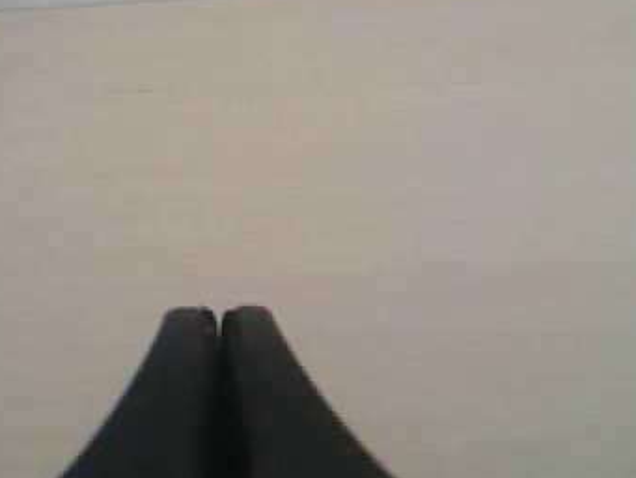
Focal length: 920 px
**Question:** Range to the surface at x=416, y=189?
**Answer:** 492 mm

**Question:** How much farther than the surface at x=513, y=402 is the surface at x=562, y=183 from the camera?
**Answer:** 116 mm

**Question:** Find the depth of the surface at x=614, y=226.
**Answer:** 471 mm

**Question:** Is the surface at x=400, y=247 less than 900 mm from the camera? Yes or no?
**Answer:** yes

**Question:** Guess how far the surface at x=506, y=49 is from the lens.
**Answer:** 619 mm

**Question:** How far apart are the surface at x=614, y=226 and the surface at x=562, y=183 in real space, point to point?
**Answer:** 39 mm

